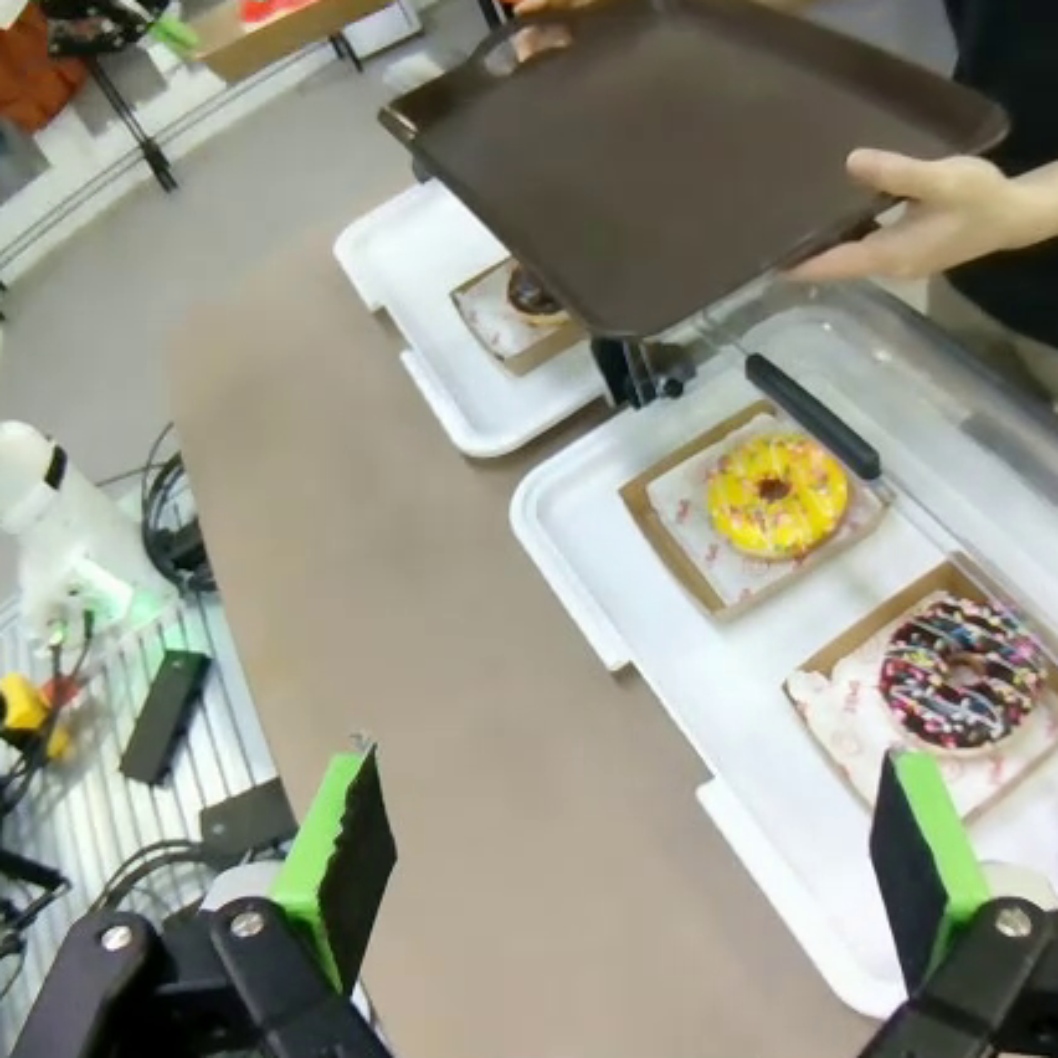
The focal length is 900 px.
distance camera to the yellow donut seen at (778, 492): 584 mm
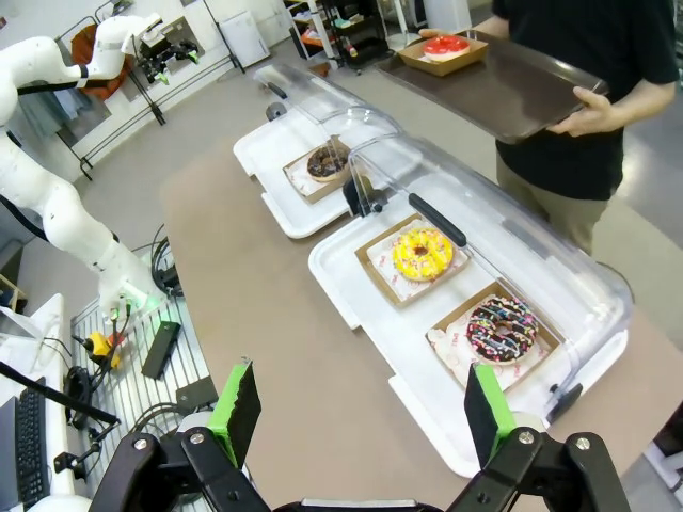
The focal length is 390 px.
distance camera to the sprinkled donut seen at (502, 328): 467 mm
